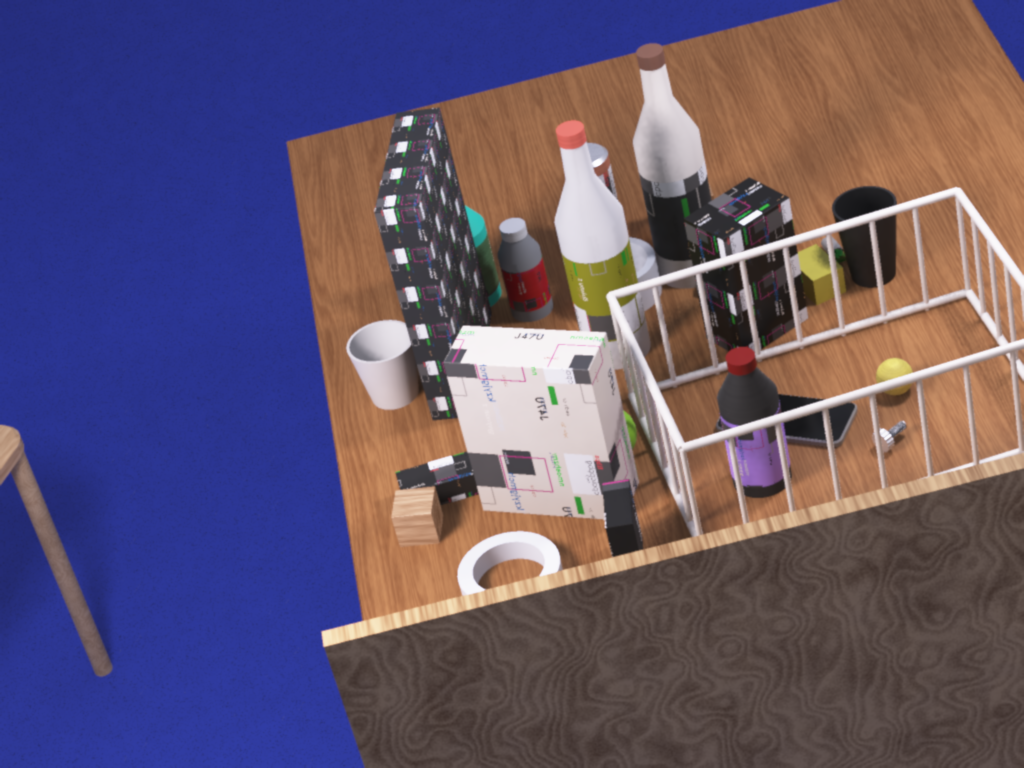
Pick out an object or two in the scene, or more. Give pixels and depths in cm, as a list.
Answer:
- block (819, 275): 287.2 cm
- bottle (747, 407): 258.0 cm

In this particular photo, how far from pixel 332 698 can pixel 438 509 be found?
1.042 meters

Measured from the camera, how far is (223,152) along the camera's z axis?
492.8 centimetres

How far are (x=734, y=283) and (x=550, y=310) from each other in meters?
0.285

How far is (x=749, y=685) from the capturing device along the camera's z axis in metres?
2.363

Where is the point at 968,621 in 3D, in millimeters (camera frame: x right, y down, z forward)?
(422, 220, 2357)

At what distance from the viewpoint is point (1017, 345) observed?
2.531m

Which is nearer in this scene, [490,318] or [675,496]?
[675,496]

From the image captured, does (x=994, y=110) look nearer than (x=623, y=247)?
No

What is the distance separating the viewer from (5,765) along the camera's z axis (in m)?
3.708

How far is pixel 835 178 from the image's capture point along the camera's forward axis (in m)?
3.076

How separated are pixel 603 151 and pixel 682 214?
5.58 inches

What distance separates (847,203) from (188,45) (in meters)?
2.672

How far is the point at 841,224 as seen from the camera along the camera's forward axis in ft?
9.012

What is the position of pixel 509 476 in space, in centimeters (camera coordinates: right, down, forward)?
(-0.3, 9.7, 267.6)

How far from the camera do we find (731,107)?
3.244m

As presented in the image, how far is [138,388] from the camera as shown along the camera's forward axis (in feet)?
14.353

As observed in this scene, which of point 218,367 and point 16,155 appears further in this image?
point 16,155
